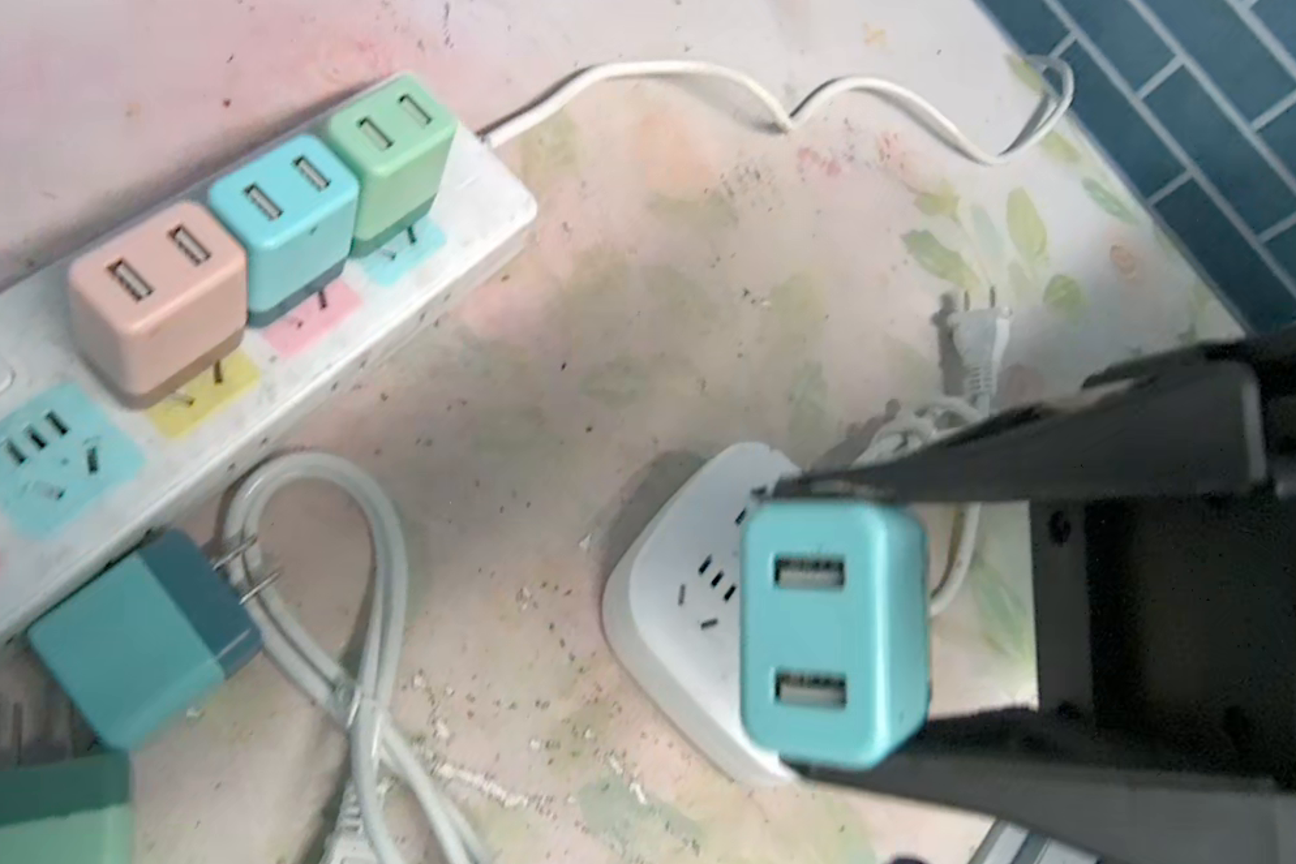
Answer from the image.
To make 'the cyan plug @ (836, 559) is ___ the camera than the teal plug @ (149, 635)' false, which would you put in the blank, closer to or farther from?
1. farther from
2. closer to
-> 1
Suppose the robot picks up the teal plug @ (149, 635), then the cyan plug @ (836, 559). Which way does its hand move between the picks, right or left?
1. left
2. right
-> 2
If the image is cropped to the columns between its left edge and the teal plug @ (149, 635)'s center, is the cyan plug @ (836, 559)'s center inside the crop?
1. no
2. yes
-> 1
If the camera may only move in a straight line, which of the teal plug @ (149, 635) or the cyan plug @ (836, 559) is the shorter trip to bump?
1. the cyan plug
2. the teal plug
-> 1
